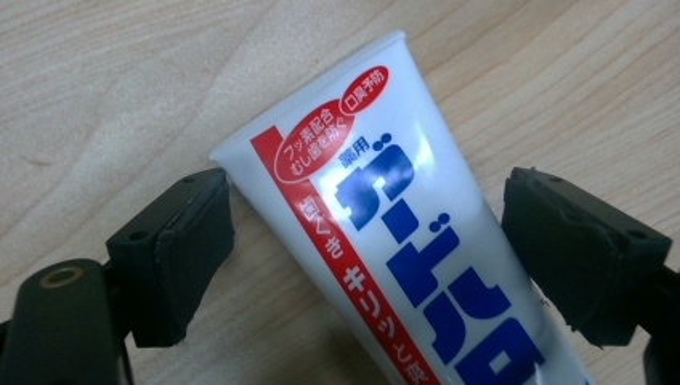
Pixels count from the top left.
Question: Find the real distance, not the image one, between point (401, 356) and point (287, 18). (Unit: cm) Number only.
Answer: 9.8

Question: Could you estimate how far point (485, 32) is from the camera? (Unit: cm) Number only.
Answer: 11.1

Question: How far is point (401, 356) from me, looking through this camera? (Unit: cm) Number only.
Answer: 8.0

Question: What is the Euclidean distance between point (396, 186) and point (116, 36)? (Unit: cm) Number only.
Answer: 9.1

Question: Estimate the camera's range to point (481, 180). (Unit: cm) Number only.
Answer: 11.0

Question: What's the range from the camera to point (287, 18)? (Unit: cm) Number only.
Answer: 10.5

